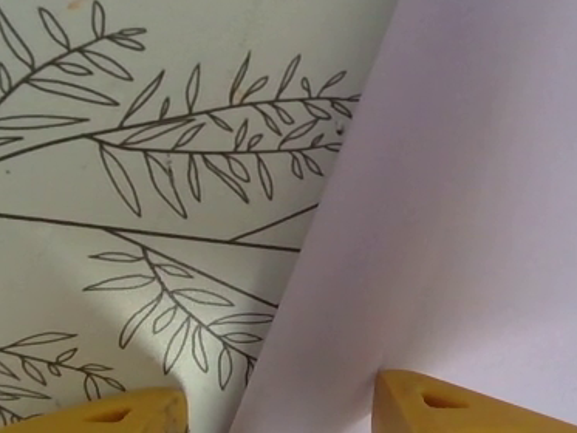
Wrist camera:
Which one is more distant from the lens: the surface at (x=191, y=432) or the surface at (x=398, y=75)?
surface at (x=191, y=432)
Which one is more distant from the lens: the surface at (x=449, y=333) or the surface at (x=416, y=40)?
surface at (x=449, y=333)
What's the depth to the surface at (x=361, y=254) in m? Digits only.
0.085
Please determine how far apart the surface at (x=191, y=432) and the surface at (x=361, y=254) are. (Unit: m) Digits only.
0.039
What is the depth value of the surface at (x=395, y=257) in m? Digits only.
0.087
